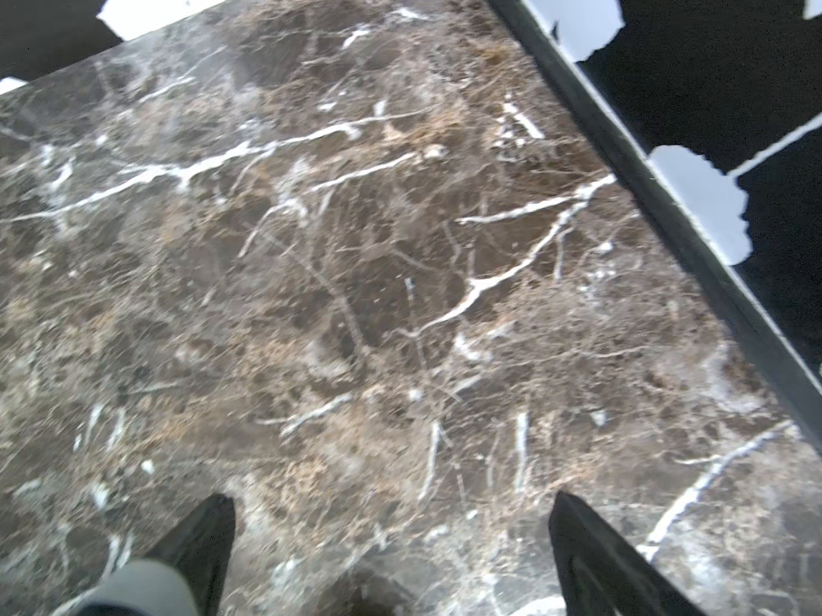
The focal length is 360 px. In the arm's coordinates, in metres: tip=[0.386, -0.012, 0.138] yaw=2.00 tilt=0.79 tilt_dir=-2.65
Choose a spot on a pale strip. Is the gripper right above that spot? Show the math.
Pale strip: at (134, 586)
Where the gripper would land: (404, 469)
Offset right in the picture ≈ -0.044 m
Offset up in the picture ≈ -0.007 m
Picture right, in the arm's axes = (cos(yaw), sin(yaw)) = (cos(2.00), sin(2.00)) = (-0.416, 0.909)
Picture up, in the arm's axes = (-sin(yaw), cos(yaw)) = (-0.909, -0.416)
Move = offset right × picture right + offset up × picture up = -0.044 × (-0.416, 0.909) + (-0.007) × (-0.909, -0.416) = (0.025, -0.037) m
Goal = tip + move = (0.386, -0.012) + (0.025, -0.037) = (0.411, -0.049) m
Length of the move = √(0.025² + (-0.037)²) = 0.045 m
Lined up (within 0.02 m)? 0.045 ≥ 0.02, so no
